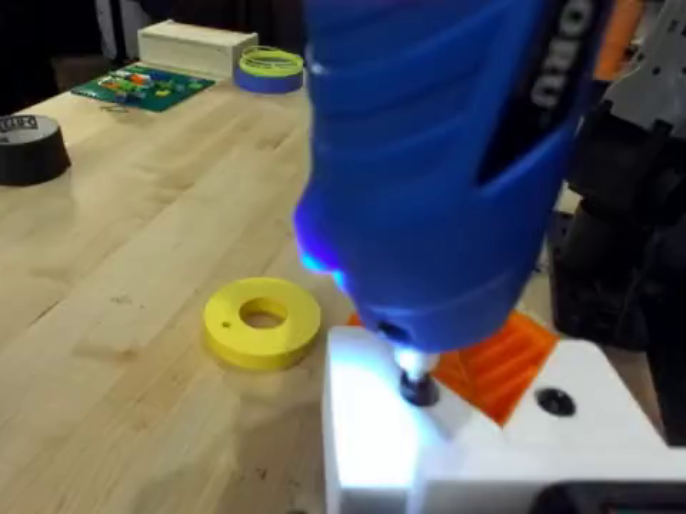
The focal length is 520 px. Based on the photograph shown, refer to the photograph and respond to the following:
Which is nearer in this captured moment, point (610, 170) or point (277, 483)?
point (277, 483)

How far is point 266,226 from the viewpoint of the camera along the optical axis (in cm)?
52.4

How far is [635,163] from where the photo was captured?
0.400m

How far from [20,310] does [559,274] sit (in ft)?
1.491

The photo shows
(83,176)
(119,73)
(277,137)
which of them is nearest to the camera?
(83,176)

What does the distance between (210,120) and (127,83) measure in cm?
19.0

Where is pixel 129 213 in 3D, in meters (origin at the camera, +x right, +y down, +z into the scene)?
(-0.218, -0.045, 0.517)

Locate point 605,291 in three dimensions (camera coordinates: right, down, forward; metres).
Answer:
(0.221, 0.030, 0.459)

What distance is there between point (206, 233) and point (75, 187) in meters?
0.172

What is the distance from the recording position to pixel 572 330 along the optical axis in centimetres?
43.0

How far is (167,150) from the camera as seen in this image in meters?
0.643

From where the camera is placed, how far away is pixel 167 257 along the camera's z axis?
46.4cm

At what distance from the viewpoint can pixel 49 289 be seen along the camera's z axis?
1.352ft

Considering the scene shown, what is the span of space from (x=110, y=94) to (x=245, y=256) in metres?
0.467

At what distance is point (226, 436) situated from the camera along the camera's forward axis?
322 millimetres

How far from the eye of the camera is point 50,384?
0.336m

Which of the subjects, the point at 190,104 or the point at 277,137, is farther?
the point at 190,104
